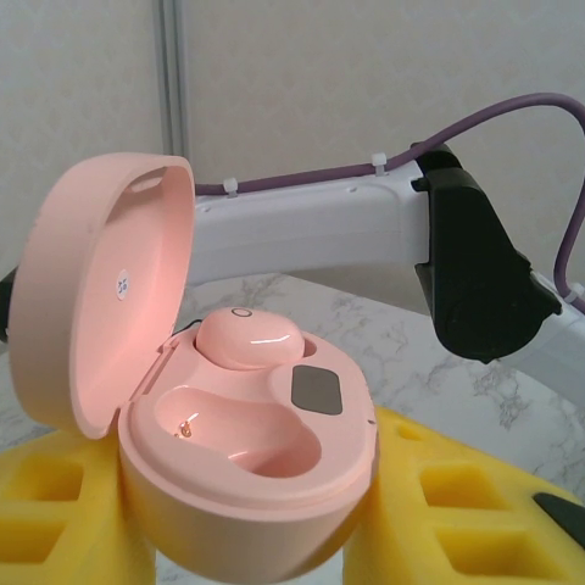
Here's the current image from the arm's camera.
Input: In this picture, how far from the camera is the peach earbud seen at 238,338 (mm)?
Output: 88 millimeters.
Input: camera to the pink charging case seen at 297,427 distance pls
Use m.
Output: 0.071 meters.
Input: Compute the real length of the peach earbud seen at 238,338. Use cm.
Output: 2.1 centimeters.
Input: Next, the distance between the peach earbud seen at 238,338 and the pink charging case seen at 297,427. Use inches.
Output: 0.9 inches.
